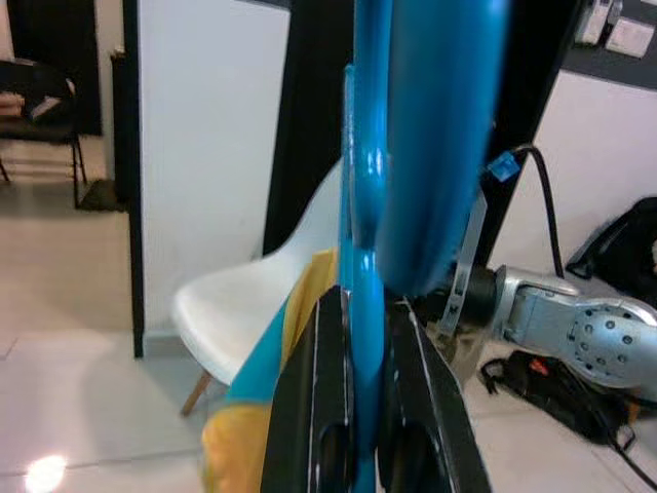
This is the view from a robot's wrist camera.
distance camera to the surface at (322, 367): 0.07 m
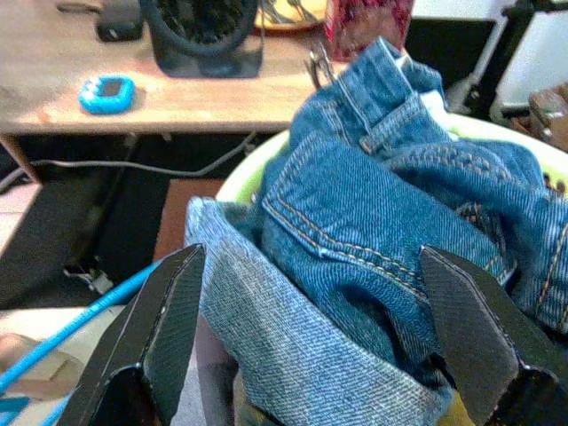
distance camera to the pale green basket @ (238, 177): 0.25 m
